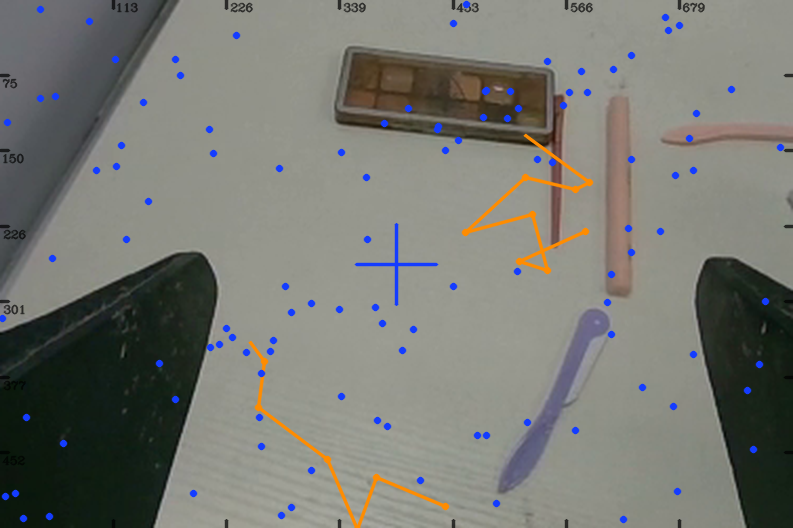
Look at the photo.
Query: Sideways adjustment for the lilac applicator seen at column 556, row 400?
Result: Approximately 4.0 centimeters right.
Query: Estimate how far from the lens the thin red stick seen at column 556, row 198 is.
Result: About 47.1 centimeters from the camera.
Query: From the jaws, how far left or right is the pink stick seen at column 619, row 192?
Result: Approximately 8.1 centimeters right.
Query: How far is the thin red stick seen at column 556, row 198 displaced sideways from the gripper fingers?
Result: 4.4 centimeters right.
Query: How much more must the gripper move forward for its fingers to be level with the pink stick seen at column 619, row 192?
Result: 21.4 centimeters more.
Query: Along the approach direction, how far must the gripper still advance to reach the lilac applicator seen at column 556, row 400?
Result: 9.2 centimeters more.
